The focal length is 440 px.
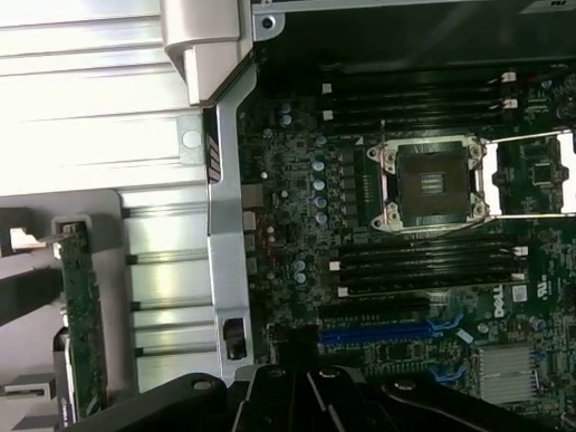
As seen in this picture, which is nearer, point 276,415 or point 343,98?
point 276,415

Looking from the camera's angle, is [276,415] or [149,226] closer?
[276,415]

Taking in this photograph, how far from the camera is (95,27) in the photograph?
0.356m

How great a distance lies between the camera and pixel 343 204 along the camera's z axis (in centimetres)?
35.2

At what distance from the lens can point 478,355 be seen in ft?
1.195

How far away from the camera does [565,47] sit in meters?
0.328

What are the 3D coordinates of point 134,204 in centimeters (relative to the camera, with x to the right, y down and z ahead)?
(-12.9, -0.9, 36.4)

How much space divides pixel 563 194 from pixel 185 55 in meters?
0.279

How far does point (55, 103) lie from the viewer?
0.357 metres

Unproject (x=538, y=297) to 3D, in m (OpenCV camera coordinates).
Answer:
(0.206, 0.067, 0.369)

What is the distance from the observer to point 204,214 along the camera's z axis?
367mm

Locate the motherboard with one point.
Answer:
[415,220]

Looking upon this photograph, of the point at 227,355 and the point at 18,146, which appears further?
the point at 18,146

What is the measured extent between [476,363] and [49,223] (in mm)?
371

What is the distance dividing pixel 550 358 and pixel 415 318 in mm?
120

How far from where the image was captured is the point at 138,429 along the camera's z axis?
3.31 inches

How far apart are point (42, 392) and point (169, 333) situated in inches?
4.18

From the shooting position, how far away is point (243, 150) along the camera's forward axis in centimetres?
34.9
